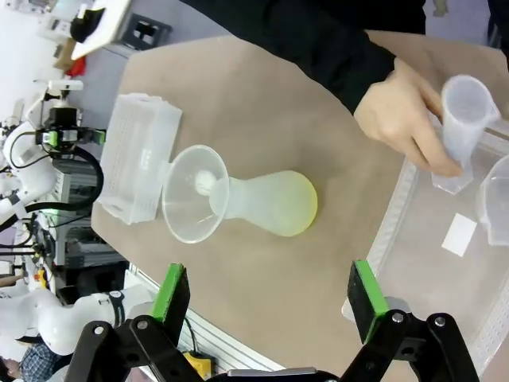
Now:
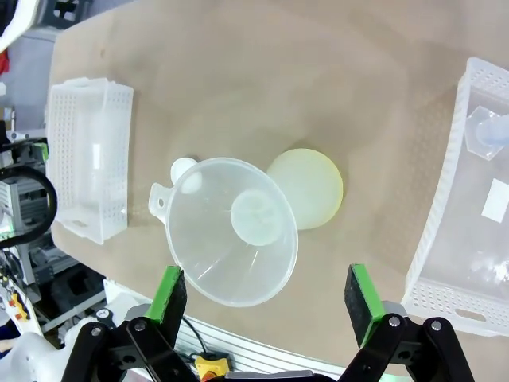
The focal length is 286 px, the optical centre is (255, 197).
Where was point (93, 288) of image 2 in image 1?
[117, 290]
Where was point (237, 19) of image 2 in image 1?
[263, 67]
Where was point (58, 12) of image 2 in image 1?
[138, 33]
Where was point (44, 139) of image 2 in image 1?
[104, 130]
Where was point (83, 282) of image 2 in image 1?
[110, 283]
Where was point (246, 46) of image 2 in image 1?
[266, 89]
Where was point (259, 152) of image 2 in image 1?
[261, 171]
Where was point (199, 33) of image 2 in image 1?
[235, 74]
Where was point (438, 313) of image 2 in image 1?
hidden
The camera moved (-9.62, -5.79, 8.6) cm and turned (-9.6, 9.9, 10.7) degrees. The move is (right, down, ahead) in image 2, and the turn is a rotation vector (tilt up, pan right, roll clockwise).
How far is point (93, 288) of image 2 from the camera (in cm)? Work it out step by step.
Match in image 1: (117, 290)
Lens distortion: too large to triangulate
Depth ≈ 198.3 cm
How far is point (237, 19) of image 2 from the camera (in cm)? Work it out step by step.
Match in image 1: (263, 67)
Lens distortion: too large to triangulate
Depth ≈ 36.8 cm
